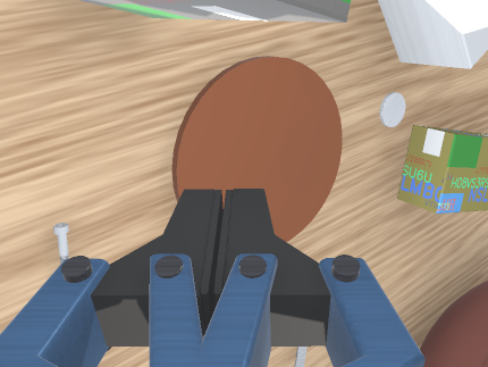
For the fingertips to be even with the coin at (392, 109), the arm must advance 13.9 centimeters.
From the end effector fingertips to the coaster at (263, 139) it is 9.9 centimeters.
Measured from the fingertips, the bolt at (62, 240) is 8.4 centimeters away.
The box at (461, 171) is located 18.6 centimeters from the end effector's fingertips.
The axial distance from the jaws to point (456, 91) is 17.4 centimeters.
